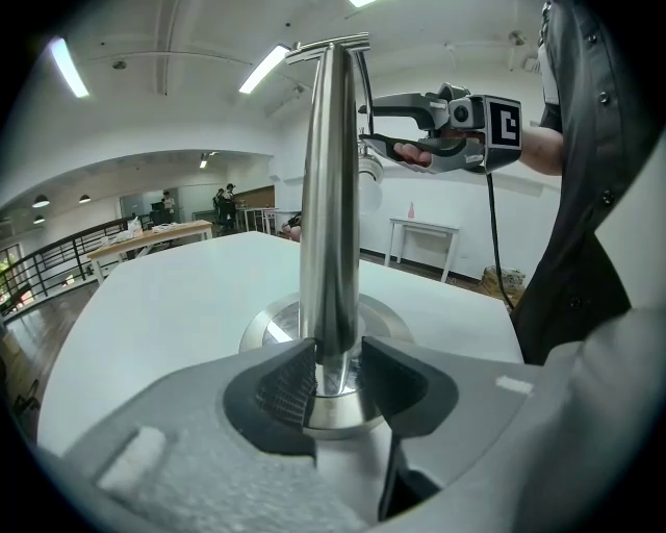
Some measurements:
(1) what is distance of the spot at (220, 245) to the camera
1. 0.8 metres 2. 0.5 metres
Solution: 2
(2) Tell which is farther away: the spot at (439, 186) or the spot at (391, 260).
1. the spot at (439, 186) 2. the spot at (391, 260)
Solution: 2
(3) depth of the spot at (388, 249)
1. 2.0 metres 2. 4.1 metres
Solution: 1
(4) Depth reading at the spot at (218, 252)?
1. 0.7 metres 2. 0.1 metres 3. 0.4 metres 4. 0.2 metres
Solution: 3
(5) Give the depth of the spot at (470, 265) relative to the camera.
1. 3.1 metres 2. 1.8 metres
Solution: 2
(6) How far into the scene is the spot at (403, 210), counting from the camera?
1. 2.3 metres 2. 4.9 metres 3. 10.5 metres
Solution: 1
(7) Find the real distance, not the image one, between the spot at (403, 210) and the spot at (391, 260).
1. 1.6 metres 2. 0.9 metres
Solution: 2
